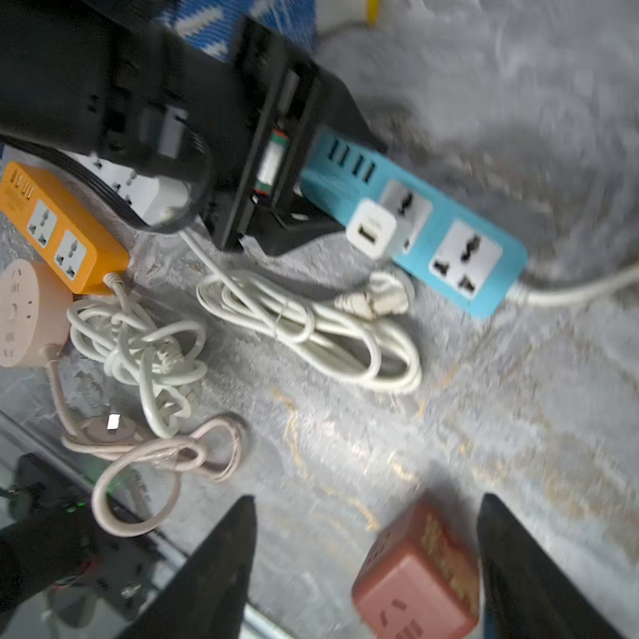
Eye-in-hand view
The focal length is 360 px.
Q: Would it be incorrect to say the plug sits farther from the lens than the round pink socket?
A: Yes
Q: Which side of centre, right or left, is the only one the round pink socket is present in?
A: Left
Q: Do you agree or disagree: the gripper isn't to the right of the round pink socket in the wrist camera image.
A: Disagree
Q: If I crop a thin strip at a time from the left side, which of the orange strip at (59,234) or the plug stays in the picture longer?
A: The plug
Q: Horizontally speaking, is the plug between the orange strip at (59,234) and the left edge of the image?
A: No
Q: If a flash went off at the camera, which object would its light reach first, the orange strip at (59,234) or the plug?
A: The plug
